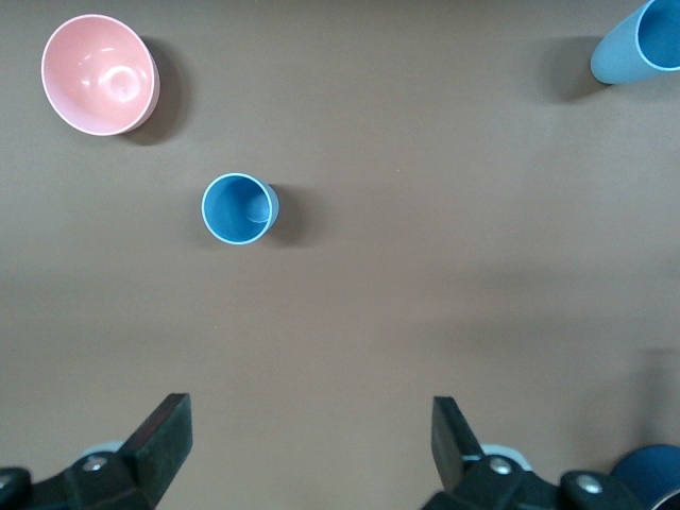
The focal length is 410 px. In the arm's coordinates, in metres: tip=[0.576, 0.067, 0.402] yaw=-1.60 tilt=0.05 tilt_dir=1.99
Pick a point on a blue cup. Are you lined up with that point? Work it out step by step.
Blue cup: at (239, 206)
Spot straight below the gripper: (344, 260)
Error right in the picture ≈ -0.138 m
Error up in the picture ≈ 0.074 m
Picture right, in the arm's axes = (cos(yaw), sin(yaw)) = (cos(-1.60), sin(-1.60)) = (-0.029, -1.000)
Picture up, in the arm's axes = (-sin(yaw), cos(yaw)) = (1.000, -0.029)
Move = error right × picture right + error up × picture up = -0.138 × (-0.029, -1.000) + 0.074 × (1.000, -0.029) = (0.078, 0.136) m
Target = tip + move = (0.576, 0.067) + (0.078, 0.136) = (0.654, 0.203) m
Distance to move = √(0.078² + 0.136²) = 0.157 m
Lined up (within 0.02 m)? 0.157 ≥ 0.02, so no
